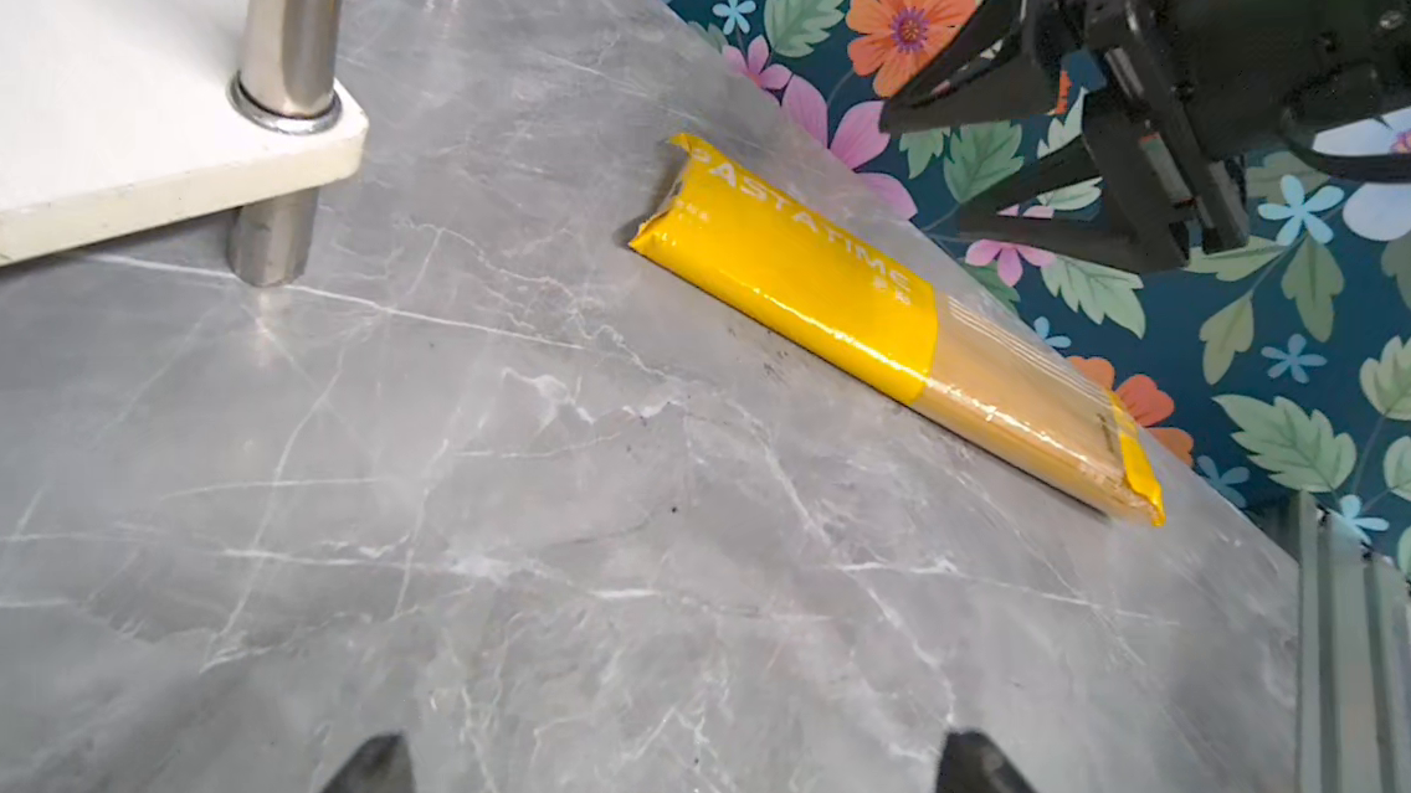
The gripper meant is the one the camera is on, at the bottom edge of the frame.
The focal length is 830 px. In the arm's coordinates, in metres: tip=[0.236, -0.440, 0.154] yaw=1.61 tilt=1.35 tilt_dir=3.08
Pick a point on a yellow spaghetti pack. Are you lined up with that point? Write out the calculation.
Yellow spaghetti pack: pixel (735, 238)
Going straight down, the gripper lands: below the picture
Error right in the picture ≈ 0.080 m
Error up in the picture ≈ 0.271 m
Picture right, in the arm's axes = (cos(yaw), sin(yaw)) = (cos(1.61), sin(1.61)) = (-0.039, 0.999)
Picture up, in the arm's axes = (-sin(yaw), cos(yaw)) = (-0.999, -0.039)
Move = error right · picture right + error up · picture up = 0.080 · (-0.039, 0.999) + 0.271 · (-0.999, -0.039) = (-0.274, 0.069) m
Goal = tip + move = (0.236, -0.440) + (-0.274, 0.069) = (-0.038, -0.371) m
Length of the move = √((-0.274)² + 0.069²) = 0.283 m
Lined up (within 0.02 m)? 0.283 ≥ 0.02, so no
